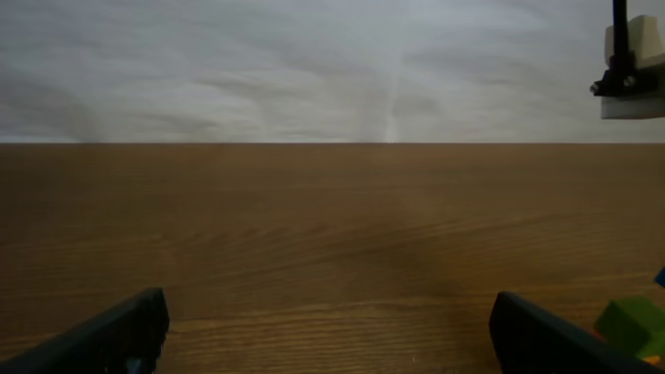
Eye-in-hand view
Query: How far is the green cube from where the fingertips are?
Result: 23.7 cm.
